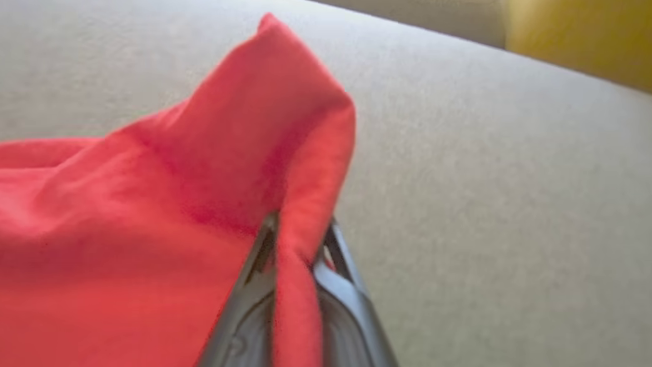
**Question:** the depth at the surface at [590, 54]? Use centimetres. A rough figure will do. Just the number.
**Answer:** 50

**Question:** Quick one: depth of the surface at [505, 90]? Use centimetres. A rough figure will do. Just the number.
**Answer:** 34

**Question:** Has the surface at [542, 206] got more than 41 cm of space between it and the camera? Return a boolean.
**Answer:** False

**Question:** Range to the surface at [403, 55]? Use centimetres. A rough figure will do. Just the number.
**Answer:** 35

